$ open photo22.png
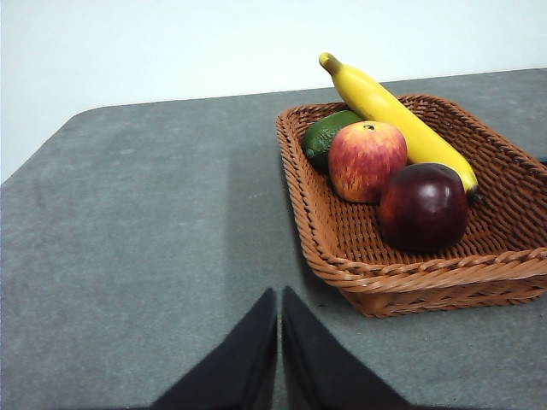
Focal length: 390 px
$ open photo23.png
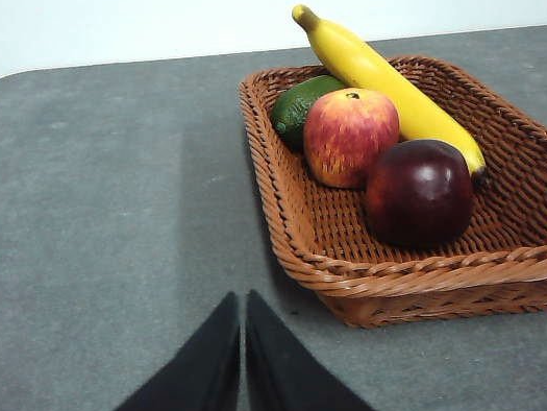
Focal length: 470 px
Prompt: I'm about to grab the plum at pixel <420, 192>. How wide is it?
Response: Roughly 6.2 cm.

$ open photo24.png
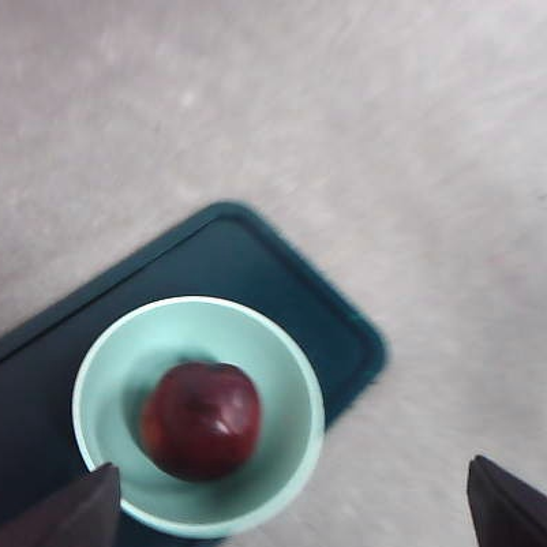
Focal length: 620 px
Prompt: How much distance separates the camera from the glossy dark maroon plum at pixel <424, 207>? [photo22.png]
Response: 26.2 cm or so.

